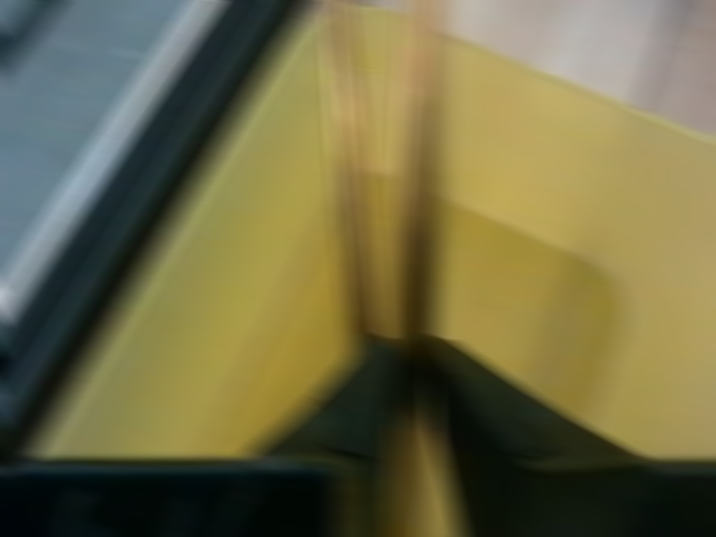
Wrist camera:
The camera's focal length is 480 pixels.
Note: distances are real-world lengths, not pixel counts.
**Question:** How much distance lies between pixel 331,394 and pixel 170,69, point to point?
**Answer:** 14.7 centimeters

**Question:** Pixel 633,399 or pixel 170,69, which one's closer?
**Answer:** pixel 633,399

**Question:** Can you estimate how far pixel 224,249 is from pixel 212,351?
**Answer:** 3.5 centimeters

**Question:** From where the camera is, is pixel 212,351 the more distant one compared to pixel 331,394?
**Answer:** yep

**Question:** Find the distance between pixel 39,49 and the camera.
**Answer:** 120.5 centimeters

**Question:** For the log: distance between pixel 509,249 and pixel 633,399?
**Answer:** 6.1 centimeters

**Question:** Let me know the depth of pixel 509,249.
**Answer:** 16.5 centimeters

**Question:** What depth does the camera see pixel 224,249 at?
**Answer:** 16.8 centimeters

